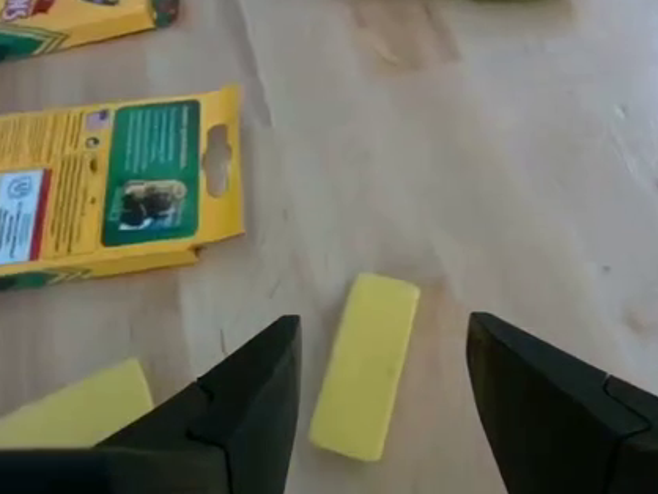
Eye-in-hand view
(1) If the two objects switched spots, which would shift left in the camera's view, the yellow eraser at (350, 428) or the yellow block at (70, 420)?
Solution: the yellow eraser
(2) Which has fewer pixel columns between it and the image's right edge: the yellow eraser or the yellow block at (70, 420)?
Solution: the yellow eraser
